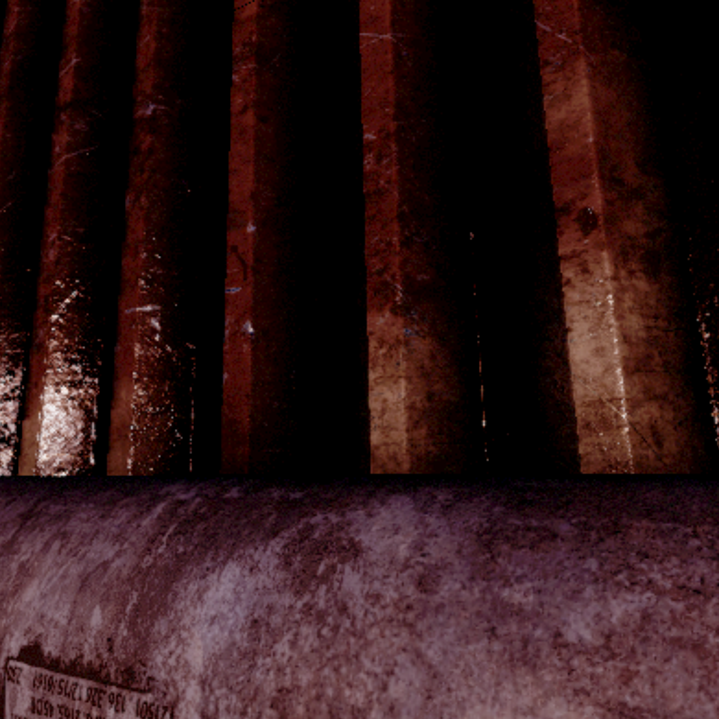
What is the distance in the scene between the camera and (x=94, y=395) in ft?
7.41

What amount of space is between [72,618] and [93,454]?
53.5 inches

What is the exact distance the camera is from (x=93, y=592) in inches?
38.8

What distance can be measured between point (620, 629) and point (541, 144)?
119 centimetres

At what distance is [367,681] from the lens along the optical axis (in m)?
0.74

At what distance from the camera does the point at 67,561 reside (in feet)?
3.47

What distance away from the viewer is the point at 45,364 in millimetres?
2225

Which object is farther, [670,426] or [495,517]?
[670,426]

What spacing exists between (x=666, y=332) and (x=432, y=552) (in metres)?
0.88

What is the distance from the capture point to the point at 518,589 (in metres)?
0.73

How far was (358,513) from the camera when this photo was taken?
36.4 inches

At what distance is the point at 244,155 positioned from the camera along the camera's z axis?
192cm

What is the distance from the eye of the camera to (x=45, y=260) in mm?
2331

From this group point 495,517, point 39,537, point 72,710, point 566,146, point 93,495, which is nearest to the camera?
point 495,517

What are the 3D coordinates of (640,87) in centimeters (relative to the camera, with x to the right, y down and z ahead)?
(69, -68, 150)

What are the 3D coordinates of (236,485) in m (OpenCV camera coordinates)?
(-0.24, 0.24, 1.13)

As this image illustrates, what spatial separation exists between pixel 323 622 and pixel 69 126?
2.44 m

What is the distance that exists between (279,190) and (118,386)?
2.89 ft

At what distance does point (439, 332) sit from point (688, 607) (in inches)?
39.7

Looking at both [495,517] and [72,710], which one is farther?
[72,710]

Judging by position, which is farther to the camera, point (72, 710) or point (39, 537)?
point (39, 537)

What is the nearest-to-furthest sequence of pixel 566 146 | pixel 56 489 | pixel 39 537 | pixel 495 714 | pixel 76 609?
pixel 495 714, pixel 76 609, pixel 39 537, pixel 56 489, pixel 566 146

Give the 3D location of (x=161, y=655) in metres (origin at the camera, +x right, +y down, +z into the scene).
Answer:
(-0.30, 0.44, 0.87)
